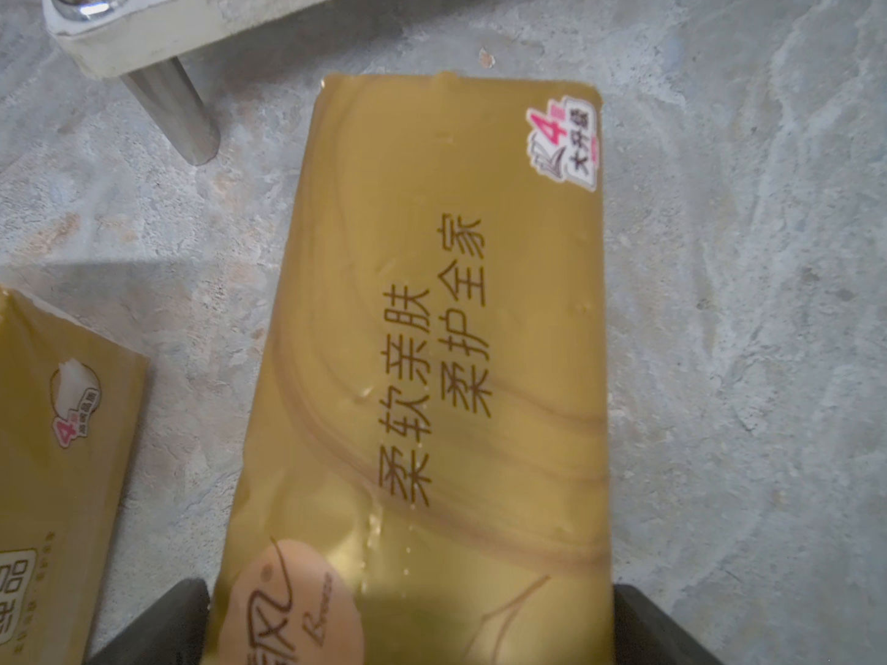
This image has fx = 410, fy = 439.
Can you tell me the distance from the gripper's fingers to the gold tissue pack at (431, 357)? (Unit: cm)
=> Around 5 centimeters to the gold tissue pack at (431, 357).
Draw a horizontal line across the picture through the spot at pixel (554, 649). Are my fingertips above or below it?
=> The fingertips appear above the spot at pixel (554, 649) in the picture.
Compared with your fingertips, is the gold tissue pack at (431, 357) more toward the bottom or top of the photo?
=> The gold tissue pack at (431, 357) is nearer the top of the photo than the fingertips.
